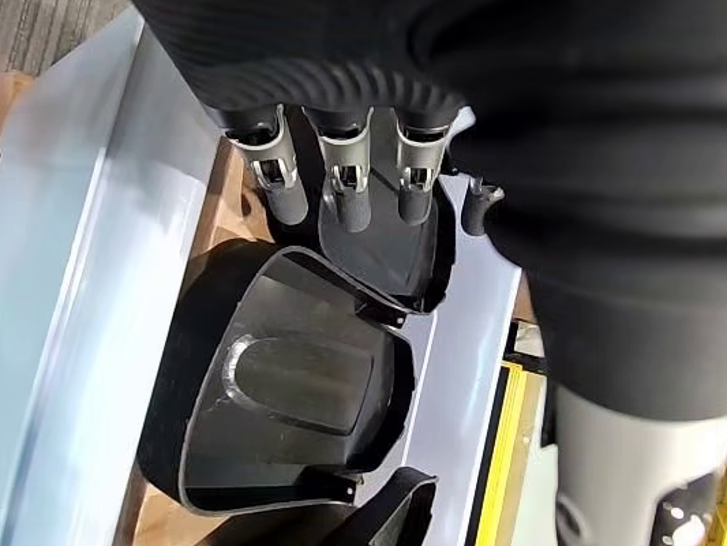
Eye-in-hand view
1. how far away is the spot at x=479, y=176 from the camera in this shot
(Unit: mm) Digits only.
70
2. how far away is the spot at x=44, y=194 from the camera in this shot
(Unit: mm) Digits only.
241
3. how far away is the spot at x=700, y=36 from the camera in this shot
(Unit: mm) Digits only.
40
